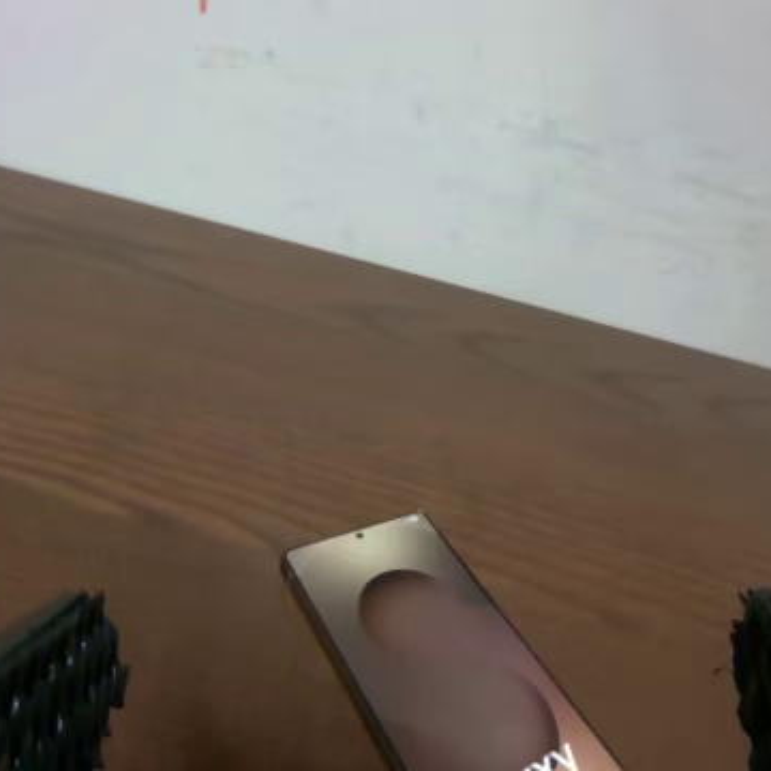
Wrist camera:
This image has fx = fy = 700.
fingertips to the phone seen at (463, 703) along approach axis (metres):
0.114
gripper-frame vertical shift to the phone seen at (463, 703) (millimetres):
down: 153
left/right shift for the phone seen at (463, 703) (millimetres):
right: 16
